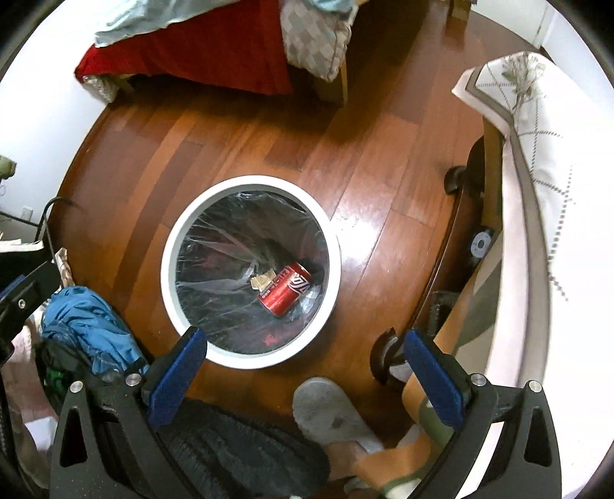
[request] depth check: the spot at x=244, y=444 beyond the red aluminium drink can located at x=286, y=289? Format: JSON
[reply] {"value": false}
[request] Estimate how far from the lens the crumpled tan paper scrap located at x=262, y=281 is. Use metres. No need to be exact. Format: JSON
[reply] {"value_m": 0.52}
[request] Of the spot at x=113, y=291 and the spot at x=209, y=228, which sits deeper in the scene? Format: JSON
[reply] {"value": "spot at x=113, y=291"}
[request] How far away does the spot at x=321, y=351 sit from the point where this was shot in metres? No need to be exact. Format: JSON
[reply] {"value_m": 0.50}
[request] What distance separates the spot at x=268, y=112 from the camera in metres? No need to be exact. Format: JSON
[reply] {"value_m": 0.63}
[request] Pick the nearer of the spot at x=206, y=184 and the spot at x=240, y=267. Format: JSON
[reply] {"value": "spot at x=240, y=267"}
